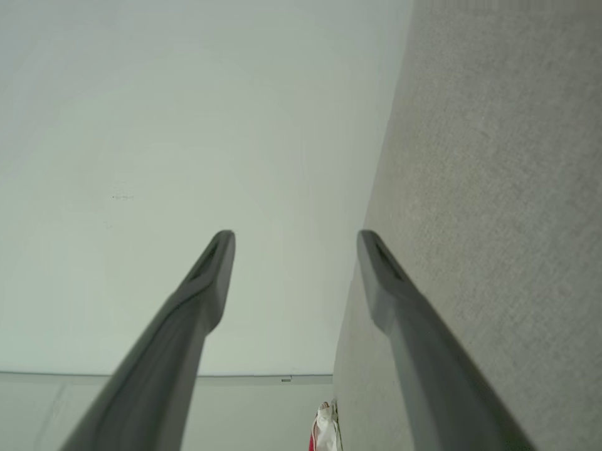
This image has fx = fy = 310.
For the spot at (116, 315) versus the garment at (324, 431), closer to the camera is the garment at (324, 431).
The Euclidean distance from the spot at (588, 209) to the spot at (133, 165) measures 0.703 m.
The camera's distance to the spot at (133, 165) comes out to 0.629 m.
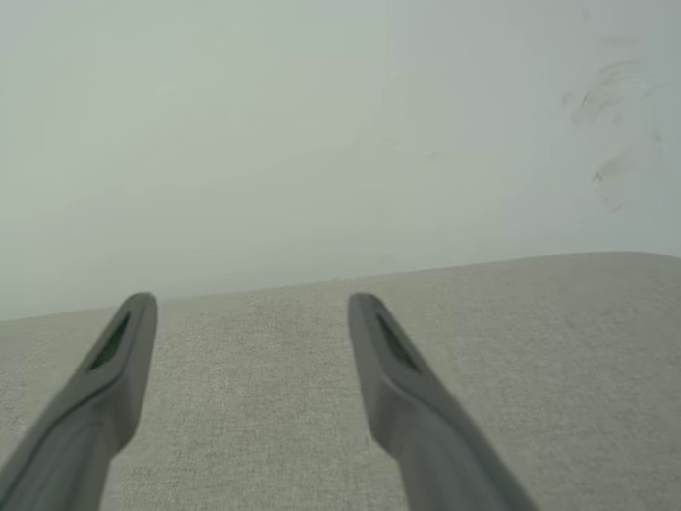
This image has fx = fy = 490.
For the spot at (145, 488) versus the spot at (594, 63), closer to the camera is the spot at (145, 488).
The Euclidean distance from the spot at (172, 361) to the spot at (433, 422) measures 0.335 m.
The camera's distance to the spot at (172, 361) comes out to 0.369 m.
